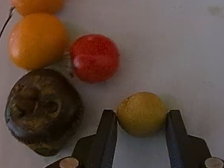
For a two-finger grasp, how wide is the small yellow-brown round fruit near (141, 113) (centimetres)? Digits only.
2.5
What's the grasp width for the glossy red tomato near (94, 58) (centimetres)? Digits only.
2.7
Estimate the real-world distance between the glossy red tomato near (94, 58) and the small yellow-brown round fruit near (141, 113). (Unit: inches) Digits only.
1.5
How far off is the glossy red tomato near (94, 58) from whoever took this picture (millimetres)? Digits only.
130
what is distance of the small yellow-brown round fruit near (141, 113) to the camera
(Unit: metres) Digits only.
0.117
